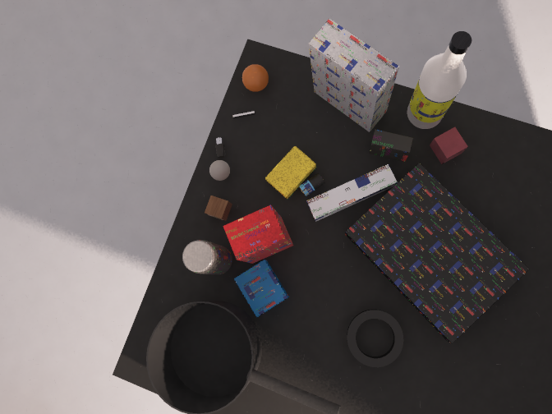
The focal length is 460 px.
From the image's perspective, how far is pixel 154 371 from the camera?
0.88 metres

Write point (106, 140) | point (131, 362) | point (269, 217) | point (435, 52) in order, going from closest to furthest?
point (269, 217) < point (131, 362) < point (435, 52) < point (106, 140)

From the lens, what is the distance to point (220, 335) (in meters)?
0.96

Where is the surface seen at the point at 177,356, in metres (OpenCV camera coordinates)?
(-0.204, 0.309, 0.970)

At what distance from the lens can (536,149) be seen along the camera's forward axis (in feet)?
3.10

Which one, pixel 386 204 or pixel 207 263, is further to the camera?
pixel 386 204

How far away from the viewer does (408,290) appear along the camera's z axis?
887 mm

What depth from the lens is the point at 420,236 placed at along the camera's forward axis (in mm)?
900

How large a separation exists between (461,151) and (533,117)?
120.8 centimetres

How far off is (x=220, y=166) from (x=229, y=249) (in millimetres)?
177

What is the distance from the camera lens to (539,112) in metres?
1.89

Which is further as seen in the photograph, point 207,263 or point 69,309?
point 69,309

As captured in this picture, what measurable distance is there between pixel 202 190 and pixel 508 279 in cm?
64.8

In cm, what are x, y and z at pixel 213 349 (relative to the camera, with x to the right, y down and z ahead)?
(-12.7, 29.3, 96.2)

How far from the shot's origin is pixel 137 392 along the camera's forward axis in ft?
6.29

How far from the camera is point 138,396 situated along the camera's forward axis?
191.5 centimetres

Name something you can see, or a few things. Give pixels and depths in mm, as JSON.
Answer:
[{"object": "ball", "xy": [219, 170], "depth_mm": 983}, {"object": "box", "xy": [258, 235], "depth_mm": 830}, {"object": "sponge", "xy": [291, 172], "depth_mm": 976}]

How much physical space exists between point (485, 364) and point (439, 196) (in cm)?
33.9
